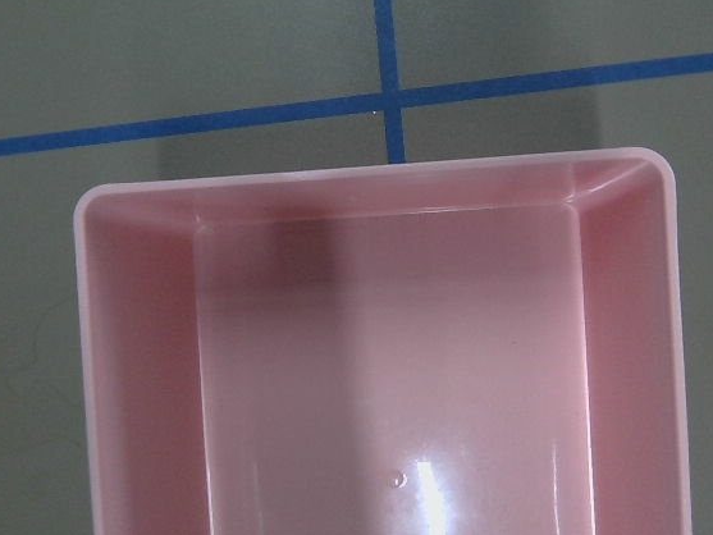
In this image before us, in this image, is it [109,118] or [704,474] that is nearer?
[704,474]

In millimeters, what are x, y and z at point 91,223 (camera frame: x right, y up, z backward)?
(-115, 19, -261)

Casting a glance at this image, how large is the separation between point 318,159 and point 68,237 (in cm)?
16.0

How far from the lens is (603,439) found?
31.4 centimetres

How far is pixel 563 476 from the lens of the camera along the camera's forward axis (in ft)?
1.081

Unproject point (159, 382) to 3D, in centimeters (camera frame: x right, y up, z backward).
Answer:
(-10.1, -5.9, -30.9)

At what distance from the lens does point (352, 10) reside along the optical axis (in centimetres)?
34.3

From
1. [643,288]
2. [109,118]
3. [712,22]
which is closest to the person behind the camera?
[643,288]

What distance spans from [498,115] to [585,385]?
0.160m

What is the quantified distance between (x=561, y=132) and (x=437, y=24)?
0.093 metres

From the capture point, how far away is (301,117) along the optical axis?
348 mm

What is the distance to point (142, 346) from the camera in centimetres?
29.6

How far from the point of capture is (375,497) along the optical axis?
342 mm

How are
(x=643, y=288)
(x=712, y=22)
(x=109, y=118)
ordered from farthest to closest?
(x=109, y=118) > (x=712, y=22) > (x=643, y=288)

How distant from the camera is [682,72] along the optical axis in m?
0.321

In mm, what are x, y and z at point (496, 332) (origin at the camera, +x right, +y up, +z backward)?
(79, -37, -333)

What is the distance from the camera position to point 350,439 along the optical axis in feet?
1.128

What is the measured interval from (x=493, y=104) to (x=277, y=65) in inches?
5.01

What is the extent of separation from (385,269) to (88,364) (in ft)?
0.526

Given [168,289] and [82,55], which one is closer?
[168,289]

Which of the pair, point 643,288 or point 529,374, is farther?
point 529,374

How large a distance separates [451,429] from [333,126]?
0.188 m

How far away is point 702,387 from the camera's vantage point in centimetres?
32.3
